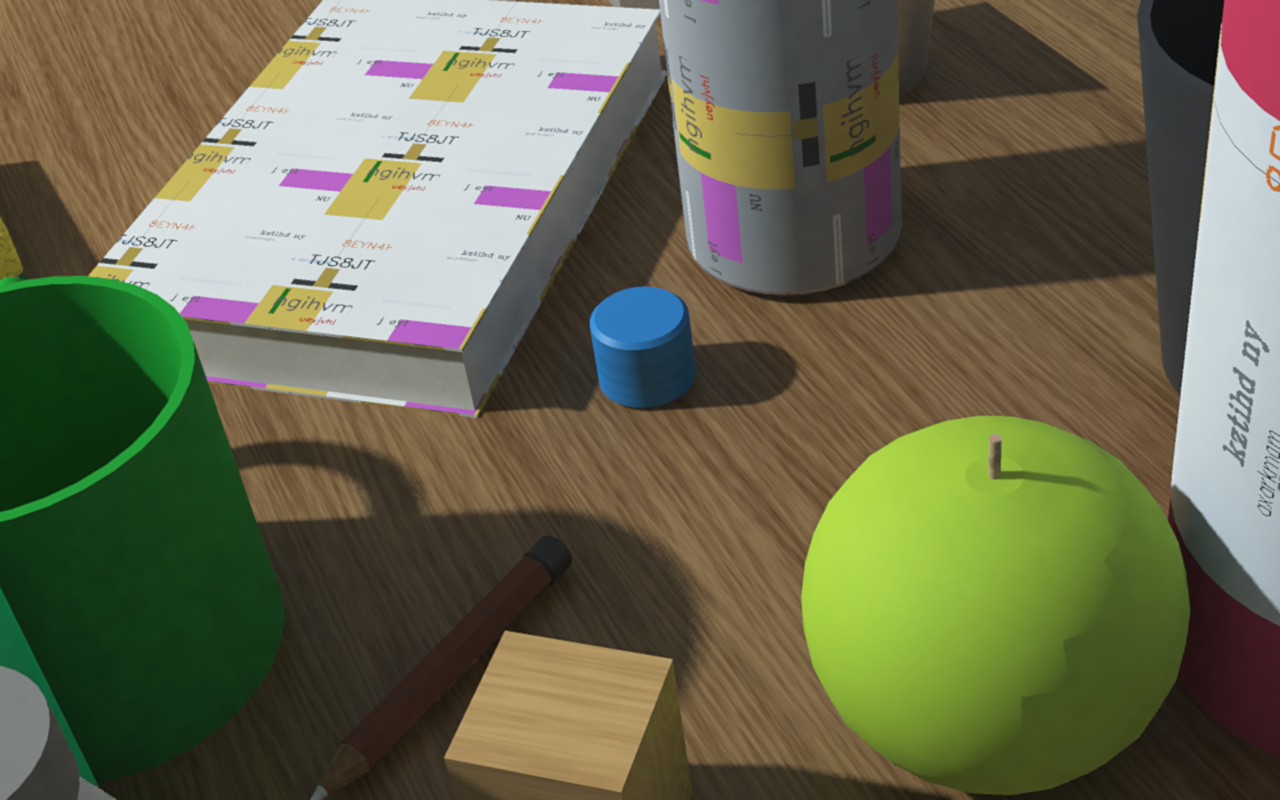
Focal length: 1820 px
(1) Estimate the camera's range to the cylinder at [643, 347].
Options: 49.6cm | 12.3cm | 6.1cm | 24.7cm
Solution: 49.6cm
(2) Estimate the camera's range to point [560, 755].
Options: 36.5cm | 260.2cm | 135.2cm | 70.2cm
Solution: 36.5cm
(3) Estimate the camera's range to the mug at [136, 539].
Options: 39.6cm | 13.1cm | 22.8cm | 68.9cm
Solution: 39.6cm
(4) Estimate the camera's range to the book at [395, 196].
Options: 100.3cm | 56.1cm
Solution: 56.1cm
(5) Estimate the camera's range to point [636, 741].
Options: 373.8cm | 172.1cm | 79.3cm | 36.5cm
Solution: 36.5cm
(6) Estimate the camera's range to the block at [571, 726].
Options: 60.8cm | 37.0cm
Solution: 37.0cm
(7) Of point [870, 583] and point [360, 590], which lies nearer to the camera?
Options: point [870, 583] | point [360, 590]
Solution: point [870, 583]
